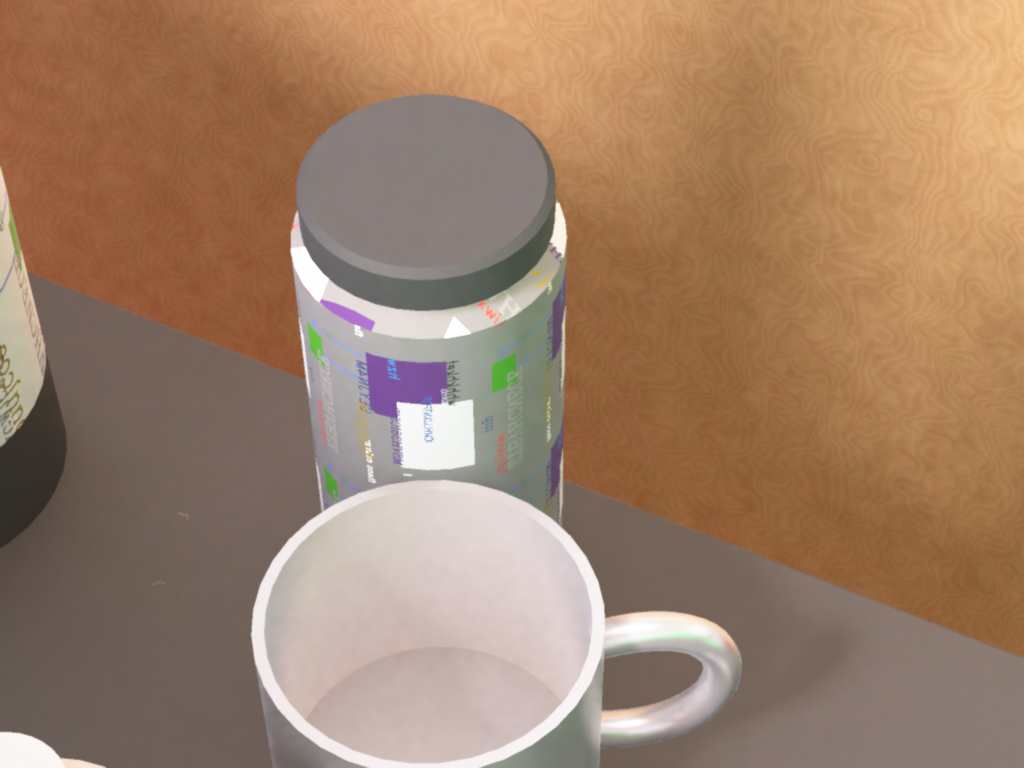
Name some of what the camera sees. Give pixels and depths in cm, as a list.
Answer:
- mug (457,640): 64.7 cm

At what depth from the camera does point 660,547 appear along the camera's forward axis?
677 millimetres

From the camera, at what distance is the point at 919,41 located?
97.7 centimetres

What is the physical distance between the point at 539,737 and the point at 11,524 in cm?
20.4

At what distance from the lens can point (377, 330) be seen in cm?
55.6

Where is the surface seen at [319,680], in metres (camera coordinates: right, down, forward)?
(-0.053, 0.081, 0.633)

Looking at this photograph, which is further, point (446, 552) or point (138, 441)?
point (138, 441)

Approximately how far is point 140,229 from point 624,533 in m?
0.72

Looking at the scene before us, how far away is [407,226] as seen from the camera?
0.55 metres

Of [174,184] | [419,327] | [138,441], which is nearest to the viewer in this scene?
[419,327]

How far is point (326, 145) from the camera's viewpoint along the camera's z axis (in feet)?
1.87

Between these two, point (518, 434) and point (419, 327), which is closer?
point (419, 327)

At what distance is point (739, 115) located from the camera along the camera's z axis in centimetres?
105.7

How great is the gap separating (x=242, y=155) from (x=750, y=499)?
1.093 ft

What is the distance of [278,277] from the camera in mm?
1317

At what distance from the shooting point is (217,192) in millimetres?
1285

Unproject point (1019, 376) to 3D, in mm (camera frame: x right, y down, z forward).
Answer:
(240, -4, 1095)

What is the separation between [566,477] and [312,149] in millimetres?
771
